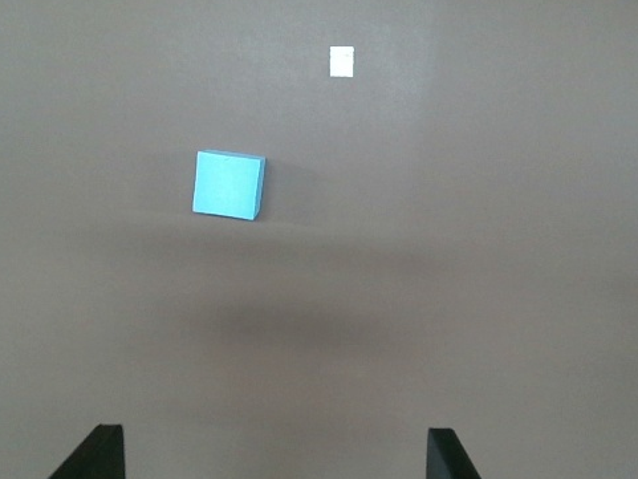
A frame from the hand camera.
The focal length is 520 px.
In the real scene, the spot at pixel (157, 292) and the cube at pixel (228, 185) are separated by 16 centimeters, point to point.
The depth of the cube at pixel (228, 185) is 51 centimeters.
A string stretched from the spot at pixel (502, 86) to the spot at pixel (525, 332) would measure 28 centimeters.
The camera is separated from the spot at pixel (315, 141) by 55 centimeters.
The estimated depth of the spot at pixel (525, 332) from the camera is 59 centimeters.
